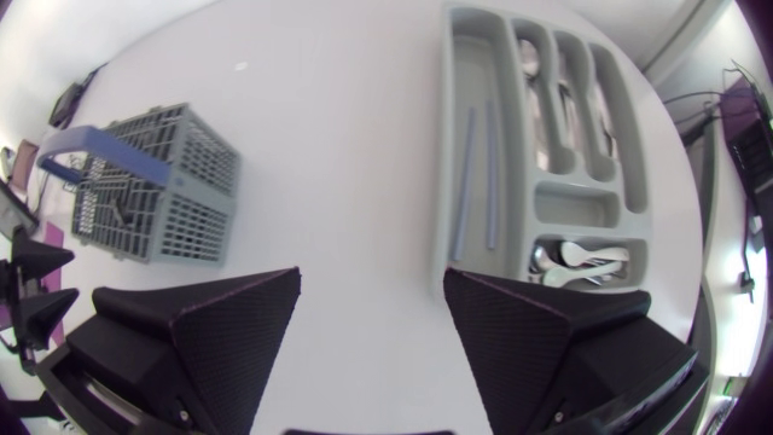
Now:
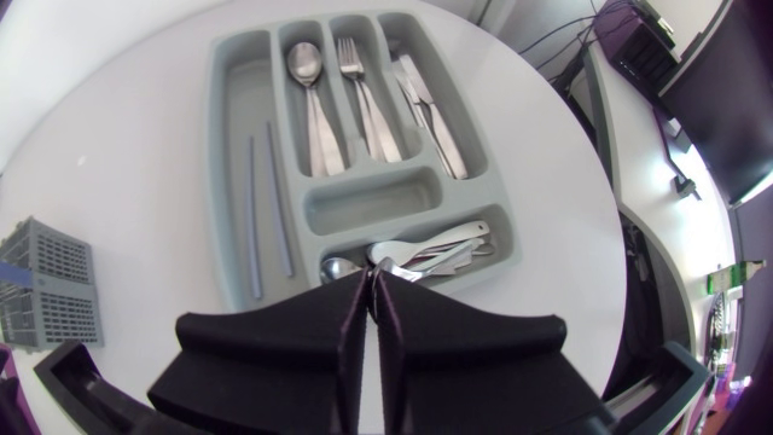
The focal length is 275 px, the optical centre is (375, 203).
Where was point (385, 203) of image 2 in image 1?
[576, 210]
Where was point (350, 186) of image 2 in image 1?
[563, 188]
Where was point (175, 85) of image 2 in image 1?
[381, 27]
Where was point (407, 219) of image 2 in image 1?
[595, 230]
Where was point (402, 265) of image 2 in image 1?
[577, 266]
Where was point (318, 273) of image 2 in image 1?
[529, 254]
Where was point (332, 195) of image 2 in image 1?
[549, 190]
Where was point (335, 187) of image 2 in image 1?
[554, 185]
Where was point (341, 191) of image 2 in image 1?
[554, 189]
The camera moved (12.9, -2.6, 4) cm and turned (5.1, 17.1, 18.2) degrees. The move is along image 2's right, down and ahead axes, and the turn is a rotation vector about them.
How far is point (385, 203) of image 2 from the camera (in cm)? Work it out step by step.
Match in image 1: (576, 210)
Lens distortion: too large to triangulate
Depth ≈ 26.6 cm
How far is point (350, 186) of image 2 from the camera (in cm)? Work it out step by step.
Match in image 1: (563, 188)
Lens distortion: too large to triangulate
Depth ≈ 24.3 cm
